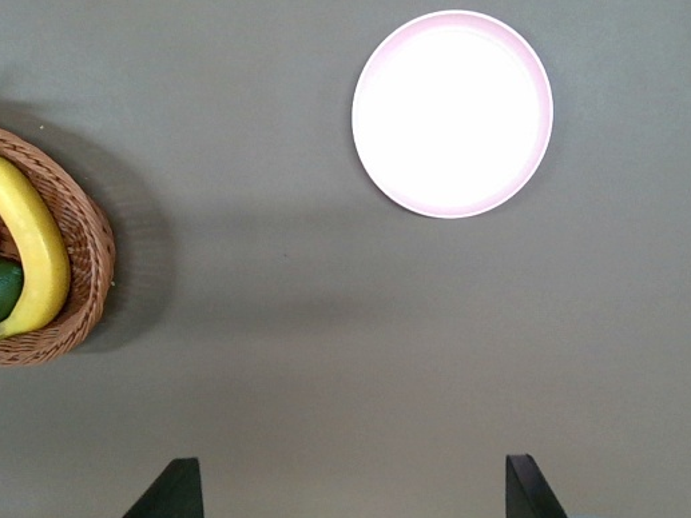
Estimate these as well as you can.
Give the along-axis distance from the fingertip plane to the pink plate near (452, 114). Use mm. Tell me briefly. The approach-axis offset between the TCP and the pink plate near (452, 114) is 378 mm.
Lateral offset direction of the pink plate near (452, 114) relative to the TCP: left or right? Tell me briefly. The pink plate near (452, 114) lies to the gripper's right.
